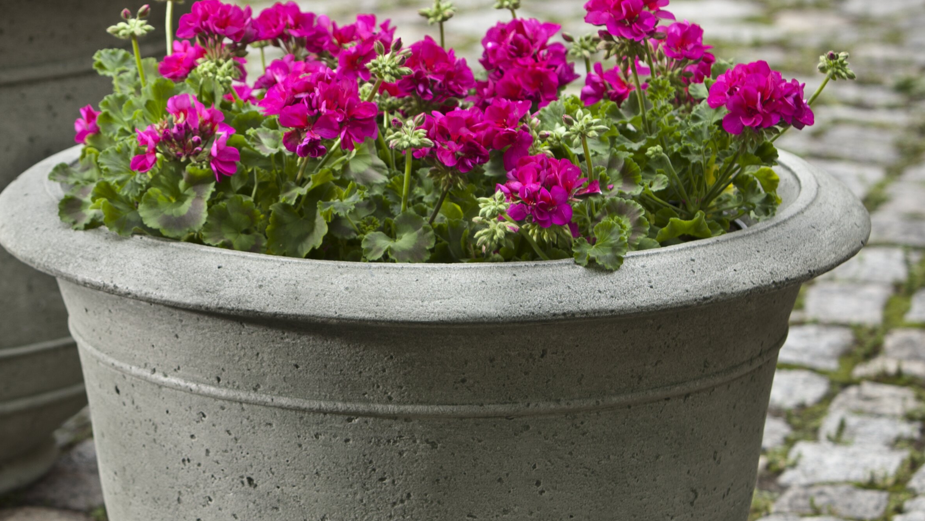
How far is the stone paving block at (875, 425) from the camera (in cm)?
784.0
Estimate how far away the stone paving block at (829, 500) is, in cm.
734.0
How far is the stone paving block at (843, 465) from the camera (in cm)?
759.0
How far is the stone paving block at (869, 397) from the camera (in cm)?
807.8
